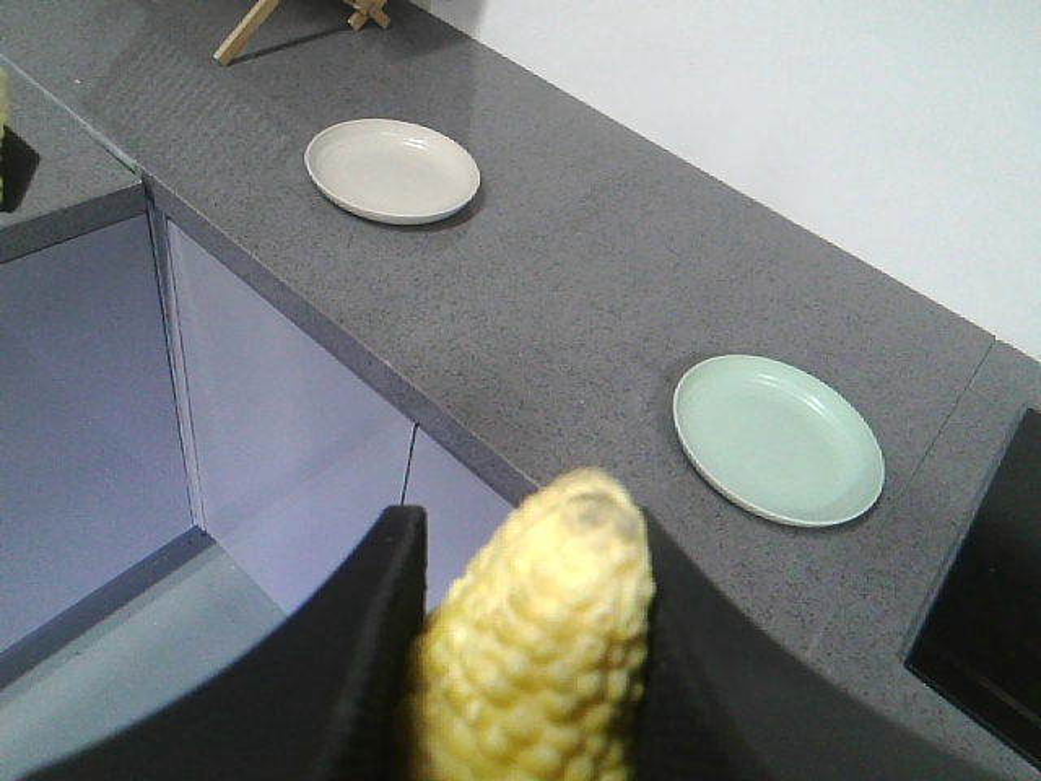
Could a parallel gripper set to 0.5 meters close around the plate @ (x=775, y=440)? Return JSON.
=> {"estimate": true}
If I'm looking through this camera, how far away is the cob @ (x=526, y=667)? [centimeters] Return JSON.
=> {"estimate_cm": 8.2}
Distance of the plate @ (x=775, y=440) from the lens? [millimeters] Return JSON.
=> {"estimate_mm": 759}
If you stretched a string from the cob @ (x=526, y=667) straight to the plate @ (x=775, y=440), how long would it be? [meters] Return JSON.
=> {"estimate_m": 0.717}
